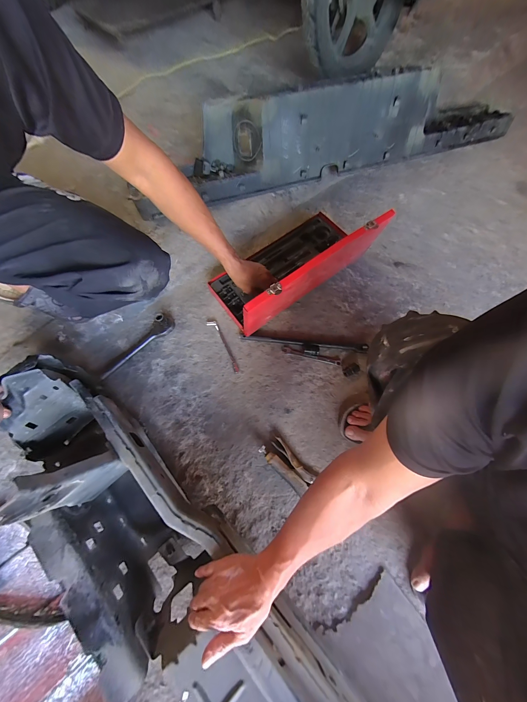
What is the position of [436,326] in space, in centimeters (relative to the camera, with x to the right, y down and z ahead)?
(18.7, -2.6, 27.2)

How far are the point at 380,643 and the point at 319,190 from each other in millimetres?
1200

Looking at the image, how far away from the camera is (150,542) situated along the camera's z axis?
0.520m

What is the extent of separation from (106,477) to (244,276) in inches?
20.40

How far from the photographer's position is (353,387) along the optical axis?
66.0 centimetres

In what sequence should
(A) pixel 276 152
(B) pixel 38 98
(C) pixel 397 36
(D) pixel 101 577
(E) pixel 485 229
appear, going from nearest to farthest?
(B) pixel 38 98 → (D) pixel 101 577 → (A) pixel 276 152 → (E) pixel 485 229 → (C) pixel 397 36

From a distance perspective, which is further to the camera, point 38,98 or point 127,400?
point 127,400

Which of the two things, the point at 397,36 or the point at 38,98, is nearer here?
the point at 38,98

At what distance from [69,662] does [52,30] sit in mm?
992

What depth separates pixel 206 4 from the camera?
1.015 metres

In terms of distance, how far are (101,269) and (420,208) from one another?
101.4 cm

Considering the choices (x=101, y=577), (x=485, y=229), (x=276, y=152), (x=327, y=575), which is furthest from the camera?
(x=485, y=229)

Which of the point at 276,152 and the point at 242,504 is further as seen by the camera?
the point at 276,152

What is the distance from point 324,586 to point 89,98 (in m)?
0.929

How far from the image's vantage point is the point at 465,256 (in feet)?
2.650

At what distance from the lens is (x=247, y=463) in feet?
1.967

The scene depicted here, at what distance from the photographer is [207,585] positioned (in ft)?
1.323

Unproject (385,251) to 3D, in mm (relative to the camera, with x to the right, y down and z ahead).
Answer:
(394, -320, 808)

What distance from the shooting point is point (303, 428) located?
2.050 ft

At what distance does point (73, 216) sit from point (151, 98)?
876 mm

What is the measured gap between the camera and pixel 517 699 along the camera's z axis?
28.2 cm

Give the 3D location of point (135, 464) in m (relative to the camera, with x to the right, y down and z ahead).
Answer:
(-0.242, 0.216, 0.476)

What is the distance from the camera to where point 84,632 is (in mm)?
382
